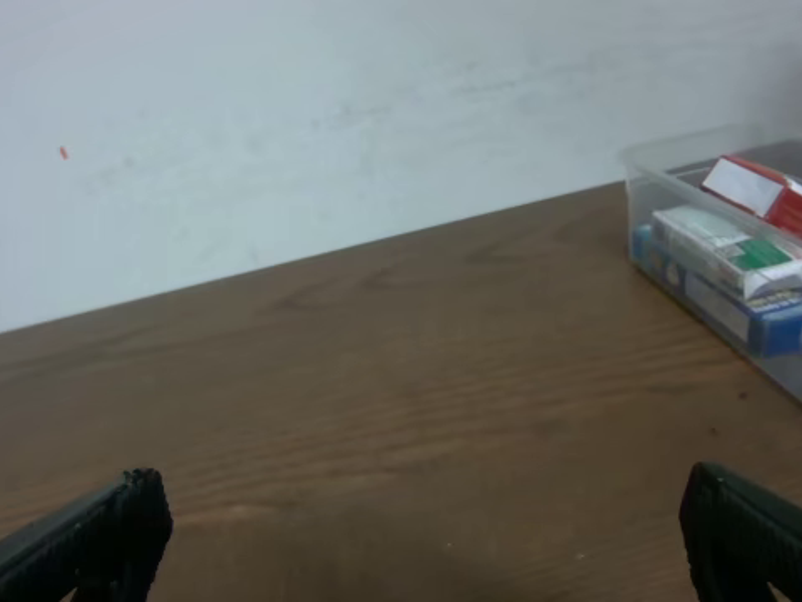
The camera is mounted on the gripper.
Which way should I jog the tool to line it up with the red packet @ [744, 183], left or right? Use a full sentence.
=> To line up with the red packet, the gripper must shift right.
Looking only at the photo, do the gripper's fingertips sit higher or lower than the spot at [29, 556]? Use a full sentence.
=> In the photo, the gripper's fingertips appear higher than the spot at [29, 556].
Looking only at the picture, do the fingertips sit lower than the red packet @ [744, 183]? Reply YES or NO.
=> YES.
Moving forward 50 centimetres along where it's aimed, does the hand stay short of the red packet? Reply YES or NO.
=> NO.
